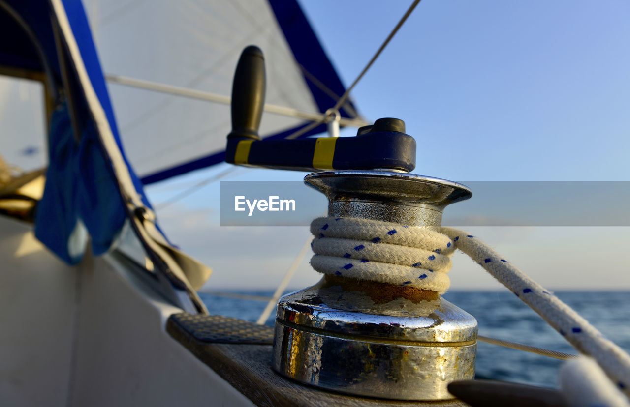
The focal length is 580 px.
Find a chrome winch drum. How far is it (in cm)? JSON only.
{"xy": [378, 312], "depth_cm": 36.7}
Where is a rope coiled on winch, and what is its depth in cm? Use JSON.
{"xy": [382, 253], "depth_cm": 37.7}
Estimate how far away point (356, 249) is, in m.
0.381
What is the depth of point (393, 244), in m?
0.380
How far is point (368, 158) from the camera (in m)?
0.396
